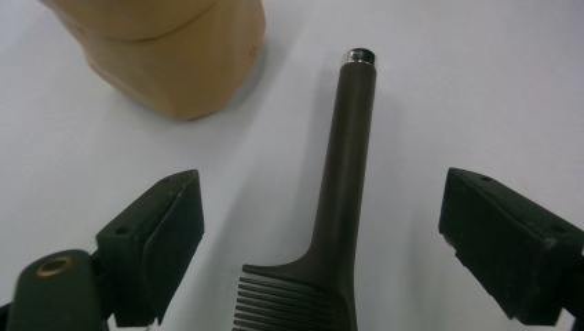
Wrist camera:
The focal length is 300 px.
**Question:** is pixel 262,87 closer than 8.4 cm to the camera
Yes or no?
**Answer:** No

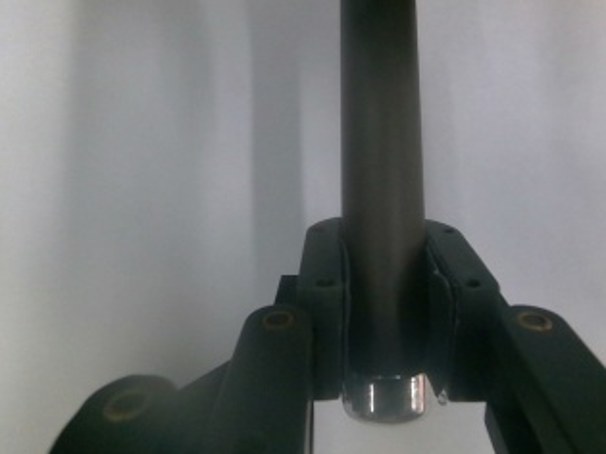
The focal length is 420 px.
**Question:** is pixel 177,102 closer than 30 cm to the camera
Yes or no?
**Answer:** Yes

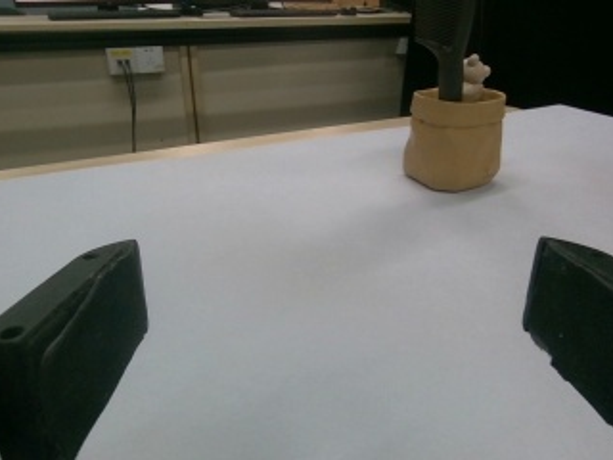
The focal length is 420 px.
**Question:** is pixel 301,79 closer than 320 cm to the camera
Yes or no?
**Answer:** Yes

